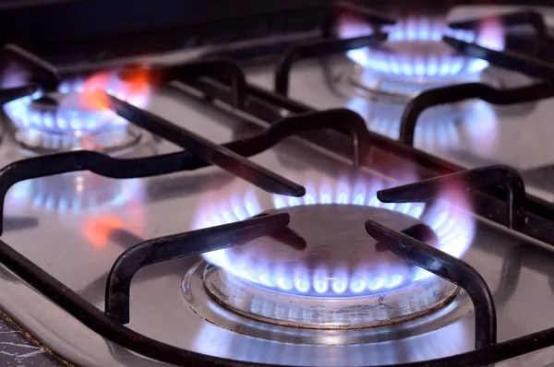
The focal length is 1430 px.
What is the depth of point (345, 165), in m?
0.671
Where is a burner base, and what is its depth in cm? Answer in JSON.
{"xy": [330, 306], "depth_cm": 51.1}
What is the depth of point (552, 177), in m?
0.645
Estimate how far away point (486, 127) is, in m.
0.721
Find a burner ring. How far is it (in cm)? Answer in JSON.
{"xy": [326, 273], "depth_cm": 51.5}
